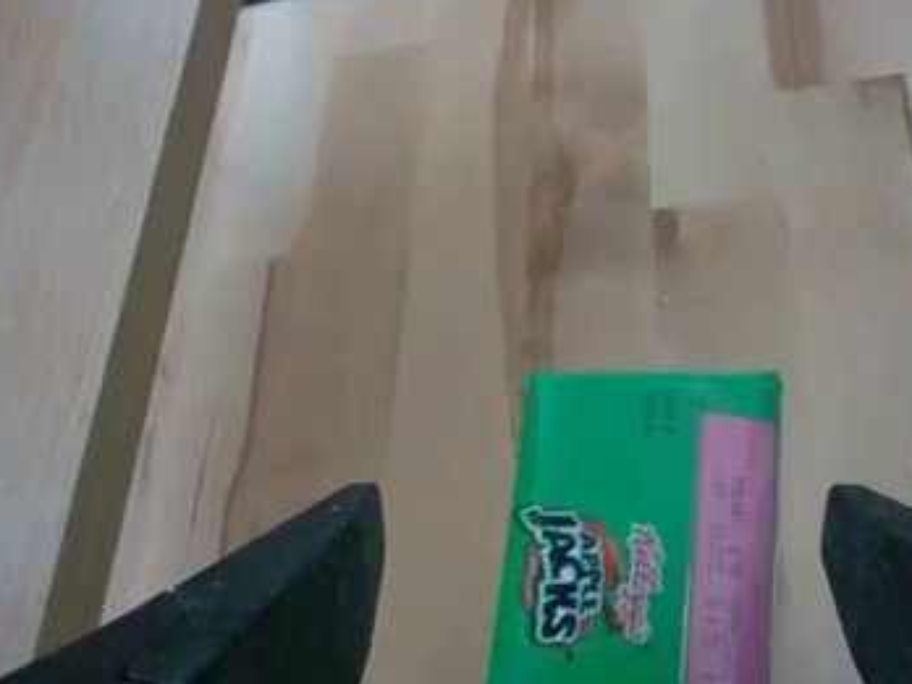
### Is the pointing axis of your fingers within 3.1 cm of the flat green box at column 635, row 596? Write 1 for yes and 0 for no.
1

